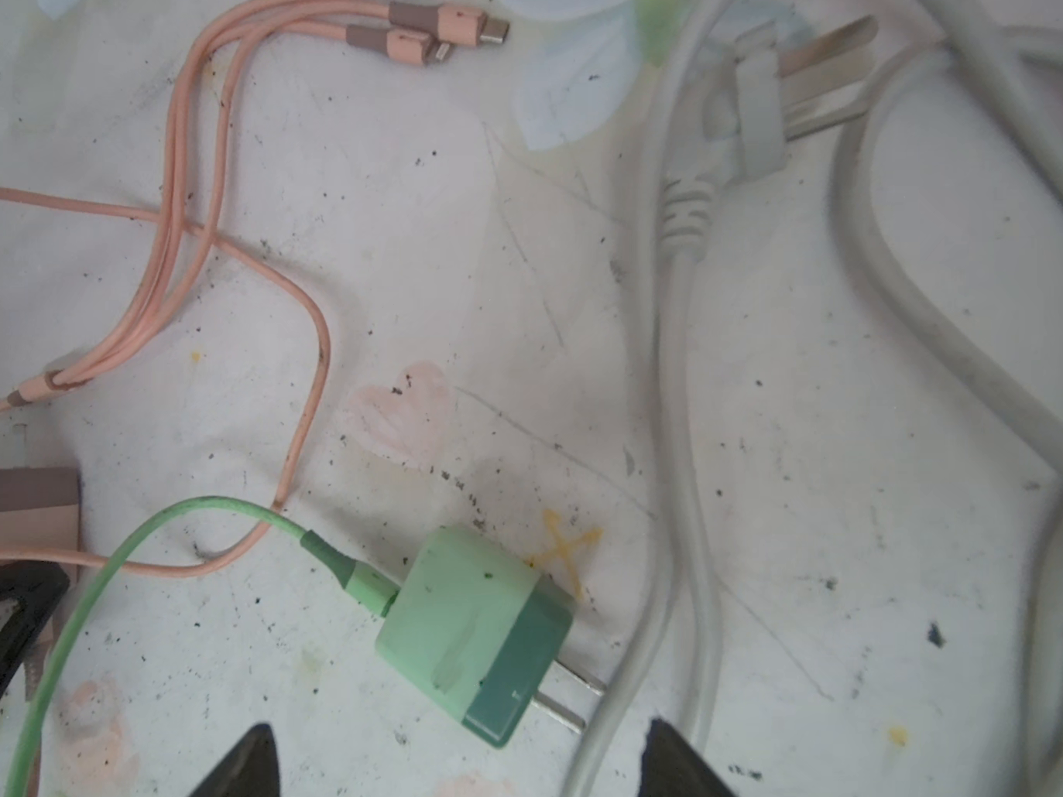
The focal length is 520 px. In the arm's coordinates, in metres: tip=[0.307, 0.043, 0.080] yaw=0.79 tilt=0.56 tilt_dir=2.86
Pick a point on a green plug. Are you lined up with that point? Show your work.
Green plug: pixel (471, 631)
Where the gripper would land: (503, 662)
Gap right in the picture ≈ -0.008 m
Gap up in the picture ≈ 0.007 m
Picture right, in the arm's axes = (cos(yaw), sin(yaw)) = (cos(0.79), sin(0.79)) = (0.704, 0.710)
Picture up, in the arm's axes = (-sin(yaw), cos(yaw)) = (-0.710, 0.704)
Move = gap right × picture right + gap up × picture up = -0.008 × (0.704, 0.710) + 0.007 × (-0.710, 0.704) = (-0.011, -0.001) m
Goal = tip + move = (0.307, 0.043) + (-0.011, -0.001) = (0.296, 0.042) m
Length of the move = √((-0.011)² + (-0.001)²) = 0.011 m
Lined up (within 0.02 m)? 0.011 < 0.02, so yes
